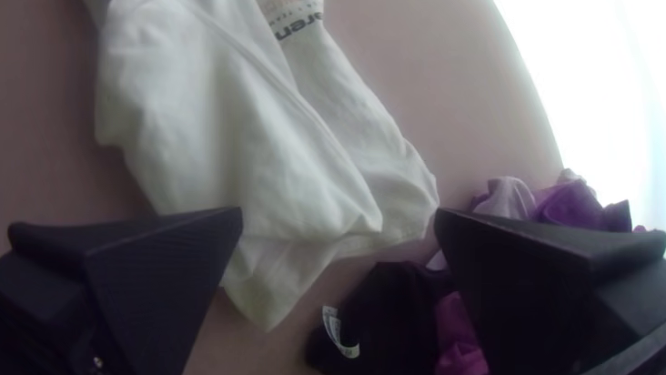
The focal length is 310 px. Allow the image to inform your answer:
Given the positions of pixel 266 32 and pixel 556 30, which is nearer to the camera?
pixel 266 32

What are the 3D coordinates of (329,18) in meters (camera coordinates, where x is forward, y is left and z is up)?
(0.241, 0.003, 0.144)

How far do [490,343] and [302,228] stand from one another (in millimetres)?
109

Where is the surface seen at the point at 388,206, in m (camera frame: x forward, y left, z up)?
(0.212, -0.037, -0.013)

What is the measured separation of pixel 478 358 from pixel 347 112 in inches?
7.48

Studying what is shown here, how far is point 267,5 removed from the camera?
181 millimetres

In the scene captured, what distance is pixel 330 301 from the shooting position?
25.1 cm

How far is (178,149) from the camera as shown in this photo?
155mm

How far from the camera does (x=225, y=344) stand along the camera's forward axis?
0.716 ft

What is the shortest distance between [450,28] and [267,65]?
0.232 m

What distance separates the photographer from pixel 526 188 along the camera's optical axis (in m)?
0.279

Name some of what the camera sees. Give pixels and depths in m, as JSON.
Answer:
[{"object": "dark garment", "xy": [382, 319], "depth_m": 0.230}]

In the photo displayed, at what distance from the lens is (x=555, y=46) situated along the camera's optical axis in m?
0.409

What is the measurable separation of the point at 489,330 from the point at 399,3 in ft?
0.979

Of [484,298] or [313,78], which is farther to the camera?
[313,78]

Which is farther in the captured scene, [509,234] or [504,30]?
[504,30]

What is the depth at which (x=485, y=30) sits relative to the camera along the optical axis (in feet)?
1.050

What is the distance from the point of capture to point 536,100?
36.3 cm
